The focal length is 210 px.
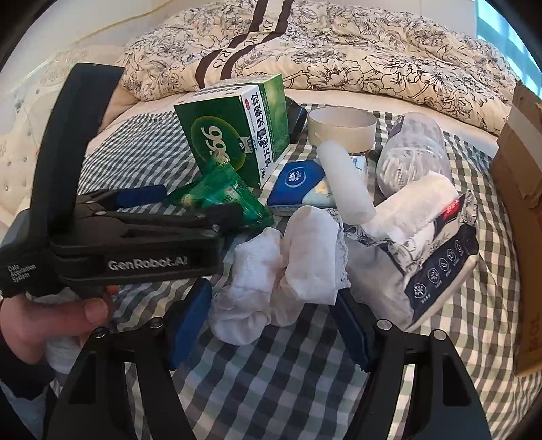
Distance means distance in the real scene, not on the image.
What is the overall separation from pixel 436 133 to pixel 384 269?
141 mm

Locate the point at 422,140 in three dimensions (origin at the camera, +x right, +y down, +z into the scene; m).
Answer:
(0.116, -0.067, 0.118)

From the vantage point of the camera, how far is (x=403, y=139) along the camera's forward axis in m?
0.12

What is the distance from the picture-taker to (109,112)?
1.752 feet

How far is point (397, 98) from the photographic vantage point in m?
0.30

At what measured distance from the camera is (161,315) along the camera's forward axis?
13.5cm

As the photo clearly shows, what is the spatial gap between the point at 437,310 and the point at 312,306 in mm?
88

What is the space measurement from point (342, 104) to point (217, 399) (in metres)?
0.40

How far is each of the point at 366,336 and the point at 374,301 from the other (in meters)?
0.03

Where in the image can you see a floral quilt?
(339, 51)

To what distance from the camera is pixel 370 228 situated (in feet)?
0.33

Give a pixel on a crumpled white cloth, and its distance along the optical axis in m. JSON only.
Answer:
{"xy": [281, 271], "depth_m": 0.101}

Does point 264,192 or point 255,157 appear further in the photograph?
point 264,192

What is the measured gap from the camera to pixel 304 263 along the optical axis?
9.1 cm

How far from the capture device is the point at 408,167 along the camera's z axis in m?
0.12

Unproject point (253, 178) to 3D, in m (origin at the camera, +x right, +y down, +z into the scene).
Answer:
(-0.015, -0.044, 0.185)

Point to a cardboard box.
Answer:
(522, 203)

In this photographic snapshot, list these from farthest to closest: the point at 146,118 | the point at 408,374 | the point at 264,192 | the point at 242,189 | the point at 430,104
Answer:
the point at 146,118
the point at 430,104
the point at 264,192
the point at 242,189
the point at 408,374

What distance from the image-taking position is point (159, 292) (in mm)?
148

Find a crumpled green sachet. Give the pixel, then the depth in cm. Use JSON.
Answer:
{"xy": [224, 196], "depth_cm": 15.0}

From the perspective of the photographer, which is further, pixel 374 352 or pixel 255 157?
pixel 255 157

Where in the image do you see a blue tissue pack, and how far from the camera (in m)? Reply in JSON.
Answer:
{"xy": [298, 183], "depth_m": 0.157}
